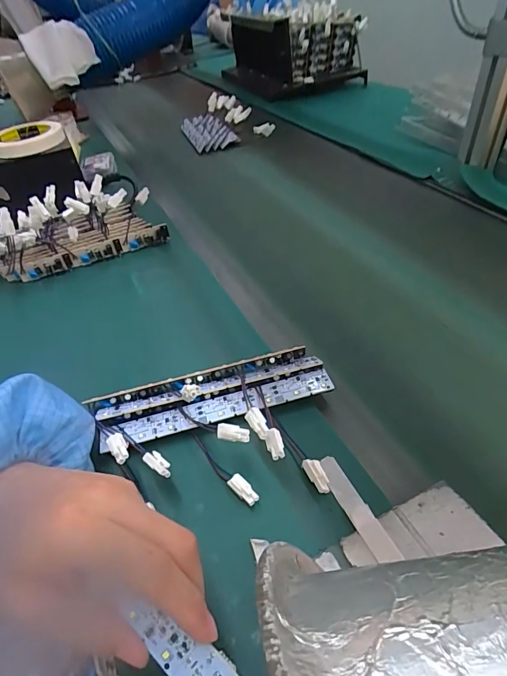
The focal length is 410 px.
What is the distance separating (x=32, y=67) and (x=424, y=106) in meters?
0.829

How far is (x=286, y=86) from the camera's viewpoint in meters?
1.084

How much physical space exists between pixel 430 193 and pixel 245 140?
422 millimetres

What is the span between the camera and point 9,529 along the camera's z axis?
0.639 feet

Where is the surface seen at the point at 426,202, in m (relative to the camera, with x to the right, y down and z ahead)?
(0.252, -0.197, 0.601)

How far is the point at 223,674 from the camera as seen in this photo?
179 millimetres

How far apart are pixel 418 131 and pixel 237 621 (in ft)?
2.874

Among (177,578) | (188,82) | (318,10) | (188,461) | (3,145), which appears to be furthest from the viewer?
(188,82)

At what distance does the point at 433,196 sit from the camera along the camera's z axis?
61.4 cm

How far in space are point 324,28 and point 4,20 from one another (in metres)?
1.061

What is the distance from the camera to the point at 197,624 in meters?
0.179

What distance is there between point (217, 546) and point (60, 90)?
102.2 cm

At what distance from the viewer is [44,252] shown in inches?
20.10

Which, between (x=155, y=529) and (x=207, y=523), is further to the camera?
(x=207, y=523)

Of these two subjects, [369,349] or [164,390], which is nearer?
[164,390]

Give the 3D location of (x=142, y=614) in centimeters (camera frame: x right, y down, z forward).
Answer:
(-5.3, 13.3, 19.2)

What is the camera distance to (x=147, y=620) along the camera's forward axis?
0.191 m

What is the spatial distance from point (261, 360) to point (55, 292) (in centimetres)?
31.9

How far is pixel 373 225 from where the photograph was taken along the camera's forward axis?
0.598 meters

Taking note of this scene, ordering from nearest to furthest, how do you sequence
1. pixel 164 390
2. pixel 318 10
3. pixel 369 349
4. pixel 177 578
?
pixel 177 578 → pixel 164 390 → pixel 369 349 → pixel 318 10

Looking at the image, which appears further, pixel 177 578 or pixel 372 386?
pixel 372 386

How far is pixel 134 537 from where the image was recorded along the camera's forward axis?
0.609ft

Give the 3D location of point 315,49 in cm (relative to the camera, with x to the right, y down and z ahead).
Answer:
(15.7, -72.2, 105.2)
